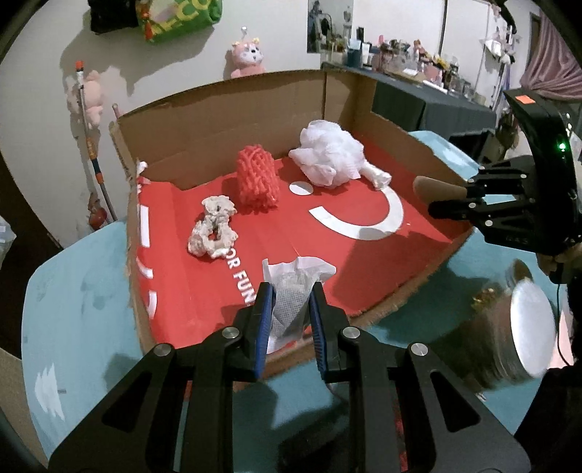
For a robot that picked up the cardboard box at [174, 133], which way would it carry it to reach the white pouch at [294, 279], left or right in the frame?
right
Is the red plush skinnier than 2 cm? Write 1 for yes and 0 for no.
0
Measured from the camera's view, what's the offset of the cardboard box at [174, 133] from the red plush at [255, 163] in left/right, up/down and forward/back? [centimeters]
left: 10.1 cm, up: 4.2 cm and back: 1.4 cm
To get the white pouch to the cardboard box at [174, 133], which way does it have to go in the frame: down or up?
up
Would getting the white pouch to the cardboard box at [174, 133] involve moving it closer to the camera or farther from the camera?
farther
